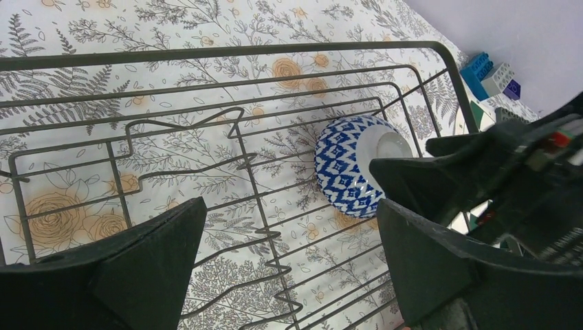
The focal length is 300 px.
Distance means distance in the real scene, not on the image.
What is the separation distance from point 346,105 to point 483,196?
0.798 feet

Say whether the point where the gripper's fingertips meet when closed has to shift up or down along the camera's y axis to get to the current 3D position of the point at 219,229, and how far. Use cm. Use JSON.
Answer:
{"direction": "down", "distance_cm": 4.0}

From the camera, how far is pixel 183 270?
0.12 metres

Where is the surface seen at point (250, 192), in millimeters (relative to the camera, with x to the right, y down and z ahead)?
(-43, 25, 302)

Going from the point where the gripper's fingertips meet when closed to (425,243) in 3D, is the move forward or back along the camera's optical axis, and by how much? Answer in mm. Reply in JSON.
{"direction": "back", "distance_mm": 55}

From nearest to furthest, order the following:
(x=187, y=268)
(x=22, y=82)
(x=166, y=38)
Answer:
(x=187, y=268), (x=22, y=82), (x=166, y=38)

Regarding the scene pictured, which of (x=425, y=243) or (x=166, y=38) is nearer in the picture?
(x=425, y=243)

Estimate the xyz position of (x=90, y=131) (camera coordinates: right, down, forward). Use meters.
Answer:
(-0.174, -0.031, 0.251)

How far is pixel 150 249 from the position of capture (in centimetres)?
9.3

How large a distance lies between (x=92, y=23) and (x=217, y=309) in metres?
0.29

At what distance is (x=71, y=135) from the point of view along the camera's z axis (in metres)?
0.24

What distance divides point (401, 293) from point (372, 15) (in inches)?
16.83

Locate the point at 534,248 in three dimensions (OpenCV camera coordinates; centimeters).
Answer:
(13.5, 4.5, 16.3)

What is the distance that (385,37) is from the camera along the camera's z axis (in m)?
0.44

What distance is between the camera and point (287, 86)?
0.35 meters

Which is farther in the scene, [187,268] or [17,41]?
[17,41]

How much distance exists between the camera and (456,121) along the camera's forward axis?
0.47m

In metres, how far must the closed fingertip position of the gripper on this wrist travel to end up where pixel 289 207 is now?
0.17

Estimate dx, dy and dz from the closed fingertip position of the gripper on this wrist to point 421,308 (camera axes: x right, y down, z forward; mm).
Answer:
(45, 27, -53)

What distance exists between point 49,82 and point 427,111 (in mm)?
453

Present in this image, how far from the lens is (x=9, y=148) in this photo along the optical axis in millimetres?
226

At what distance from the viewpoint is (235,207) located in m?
0.29

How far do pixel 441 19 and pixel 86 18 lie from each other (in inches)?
19.69

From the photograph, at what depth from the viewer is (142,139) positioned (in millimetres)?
268

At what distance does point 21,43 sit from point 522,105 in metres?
0.75

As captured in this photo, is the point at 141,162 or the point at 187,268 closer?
the point at 187,268

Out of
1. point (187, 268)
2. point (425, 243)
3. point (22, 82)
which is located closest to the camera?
point (425, 243)
